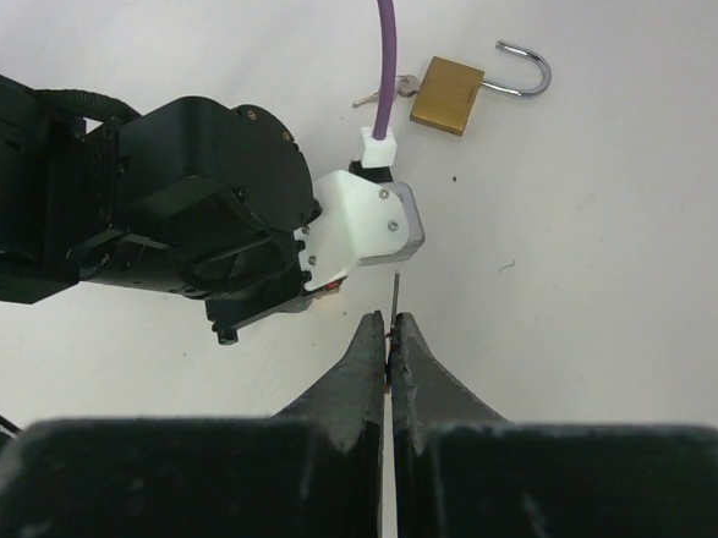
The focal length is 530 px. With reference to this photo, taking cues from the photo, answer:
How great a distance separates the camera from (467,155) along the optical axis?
18.47 inches

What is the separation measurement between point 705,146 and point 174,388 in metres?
0.50

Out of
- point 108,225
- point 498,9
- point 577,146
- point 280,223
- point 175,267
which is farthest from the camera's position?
point 498,9

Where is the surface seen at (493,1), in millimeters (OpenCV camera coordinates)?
(135, -267, 515)

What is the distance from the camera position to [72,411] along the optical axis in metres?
0.44

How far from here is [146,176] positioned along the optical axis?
20.2 centimetres

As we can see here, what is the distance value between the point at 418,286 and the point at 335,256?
0.16m

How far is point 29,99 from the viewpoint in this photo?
214 millimetres

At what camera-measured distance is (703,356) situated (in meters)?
0.40

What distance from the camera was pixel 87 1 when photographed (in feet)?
1.83

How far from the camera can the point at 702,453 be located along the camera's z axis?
32 mm

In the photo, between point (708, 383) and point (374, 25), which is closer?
point (708, 383)

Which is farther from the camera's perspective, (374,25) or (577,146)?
(374,25)

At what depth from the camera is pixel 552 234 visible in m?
0.44

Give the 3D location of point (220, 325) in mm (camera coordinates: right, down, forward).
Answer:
(-88, 36, 346)

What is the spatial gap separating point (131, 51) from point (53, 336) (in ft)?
0.93

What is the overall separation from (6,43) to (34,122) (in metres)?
0.44

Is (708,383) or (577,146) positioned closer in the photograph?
(708,383)

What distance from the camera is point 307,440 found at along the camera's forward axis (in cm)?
3.7

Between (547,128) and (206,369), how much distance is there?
1.191 feet

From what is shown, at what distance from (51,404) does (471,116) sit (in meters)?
0.43

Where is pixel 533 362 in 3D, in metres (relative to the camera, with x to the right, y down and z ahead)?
(0.140, 0.075, 0.413)

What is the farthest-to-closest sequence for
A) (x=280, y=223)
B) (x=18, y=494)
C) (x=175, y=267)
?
(x=175, y=267)
(x=280, y=223)
(x=18, y=494)
